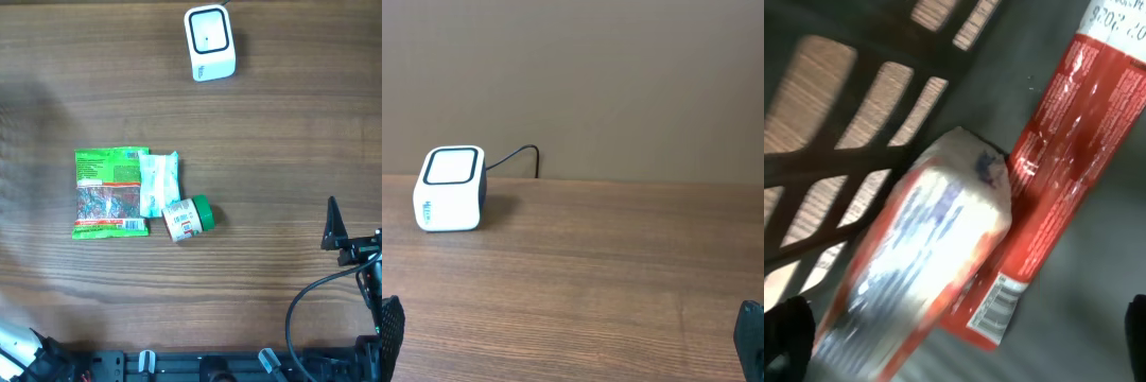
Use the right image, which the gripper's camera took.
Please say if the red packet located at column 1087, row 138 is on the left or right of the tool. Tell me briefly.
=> From what I can see, right.
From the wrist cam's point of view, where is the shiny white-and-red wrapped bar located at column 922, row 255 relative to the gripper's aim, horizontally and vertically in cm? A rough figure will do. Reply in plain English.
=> 1 cm to the left and 2 cm up, then it's aligned.
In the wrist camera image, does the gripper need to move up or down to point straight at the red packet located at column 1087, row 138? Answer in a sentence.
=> Shift up.
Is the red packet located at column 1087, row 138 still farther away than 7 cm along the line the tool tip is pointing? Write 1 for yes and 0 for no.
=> 0
